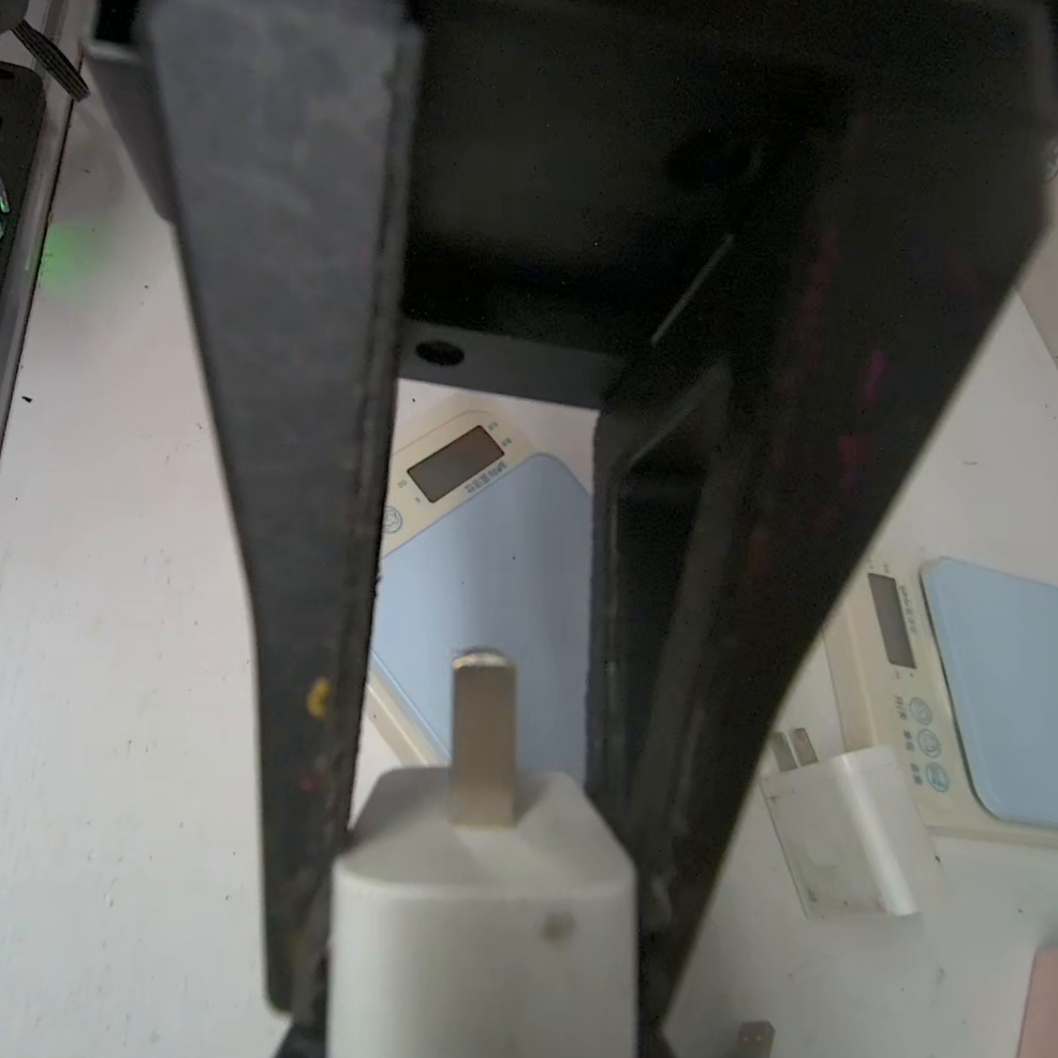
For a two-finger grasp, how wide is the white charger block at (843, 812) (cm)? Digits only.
5.5
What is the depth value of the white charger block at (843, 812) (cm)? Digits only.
28.3
